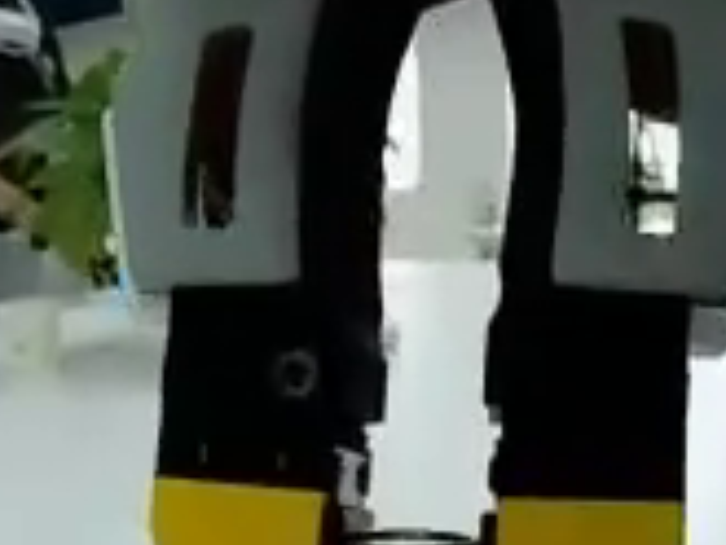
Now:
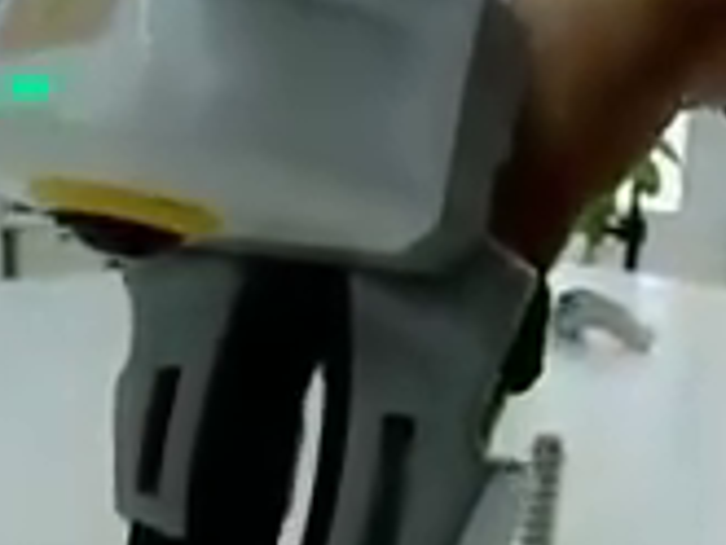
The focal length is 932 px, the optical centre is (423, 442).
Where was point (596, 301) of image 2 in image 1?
hidden
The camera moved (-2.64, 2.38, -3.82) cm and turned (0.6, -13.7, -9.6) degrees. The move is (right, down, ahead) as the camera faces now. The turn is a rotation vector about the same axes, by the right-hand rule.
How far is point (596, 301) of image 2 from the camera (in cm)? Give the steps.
Same point in image 1: hidden, so can't triangulate
Depth ≈ 102.8 cm
